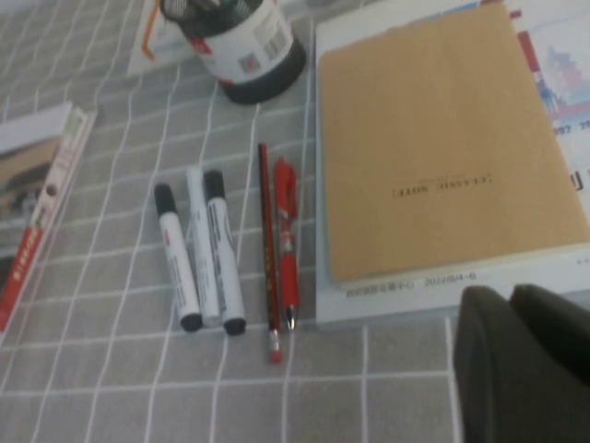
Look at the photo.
camera distance: the spot at pixel (47,176) less than the spot at pixel (68,381)?
Options: Yes | No
No
Who's farther from the camera here, the spot at pixel (463,57) or the spot at pixel (395,292)?
Options: the spot at pixel (395,292) | the spot at pixel (463,57)
the spot at pixel (463,57)
depth from camera for the spot at pixel (81,356)
Options: 72cm | 24cm | 41cm
41cm
Next: the spot at pixel (219,48) or the spot at pixel (525,403), which is closer to the camera?
Options: the spot at pixel (219,48) | the spot at pixel (525,403)
the spot at pixel (525,403)
How far is the spot at pixel (81,356) from the spot at pixel (68,381)?
Options: 2cm | 9cm | 5cm | 3cm
2cm
Can you measure the spot at pixel (395,292) to the spot at pixel (463,57)?
Options: 12cm | 18cm
18cm
What is the distance between the spot at pixel (47,176) and the spot at pixel (525,403), measured point to point?
Options: 52cm | 139cm | 85cm
52cm
